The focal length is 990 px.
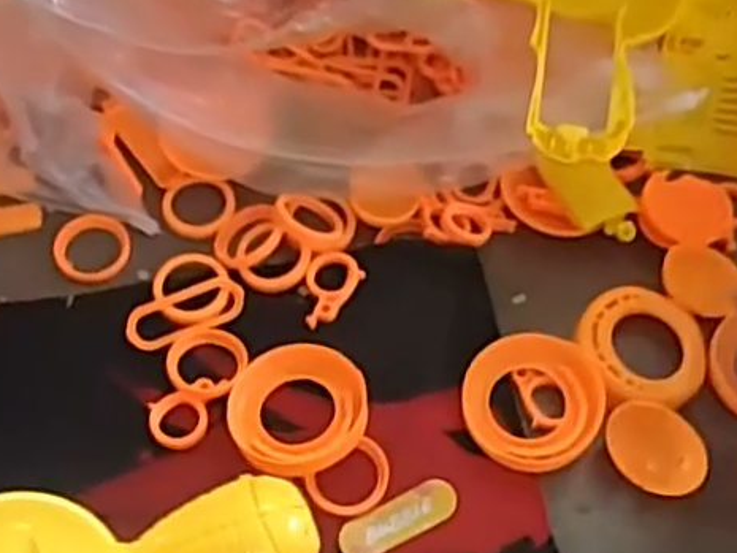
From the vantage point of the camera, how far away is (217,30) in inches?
16.97

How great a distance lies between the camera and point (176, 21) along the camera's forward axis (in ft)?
1.357

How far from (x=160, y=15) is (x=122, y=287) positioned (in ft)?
0.407

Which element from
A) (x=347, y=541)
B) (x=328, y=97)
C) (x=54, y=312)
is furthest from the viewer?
(x=328, y=97)

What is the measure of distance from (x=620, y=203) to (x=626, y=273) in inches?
1.29

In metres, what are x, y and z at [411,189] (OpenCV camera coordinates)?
(0.020, -0.041, 0.469)

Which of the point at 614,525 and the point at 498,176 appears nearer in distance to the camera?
the point at 614,525

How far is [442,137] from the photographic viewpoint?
0.458 m

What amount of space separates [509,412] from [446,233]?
0.291 feet

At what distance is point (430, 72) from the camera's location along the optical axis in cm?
48.8

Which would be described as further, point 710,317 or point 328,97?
point 328,97

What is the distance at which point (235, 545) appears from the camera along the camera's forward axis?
0.935ft

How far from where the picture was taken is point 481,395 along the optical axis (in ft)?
1.384

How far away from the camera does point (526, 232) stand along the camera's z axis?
471 millimetres

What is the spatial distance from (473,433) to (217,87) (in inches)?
7.78

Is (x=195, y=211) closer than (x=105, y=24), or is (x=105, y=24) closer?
(x=105, y=24)

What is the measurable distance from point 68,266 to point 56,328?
0.032 metres

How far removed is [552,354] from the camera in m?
0.427

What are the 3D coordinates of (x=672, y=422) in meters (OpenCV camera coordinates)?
(0.126, 0.061, 0.416)

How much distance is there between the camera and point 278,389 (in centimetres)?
42.2

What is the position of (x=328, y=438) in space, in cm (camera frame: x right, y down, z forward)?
(-1.7, 6.7, 40.9)

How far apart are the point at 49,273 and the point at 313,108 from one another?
15.3cm

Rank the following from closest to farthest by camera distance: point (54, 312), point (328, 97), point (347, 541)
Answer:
point (347, 541), point (54, 312), point (328, 97)
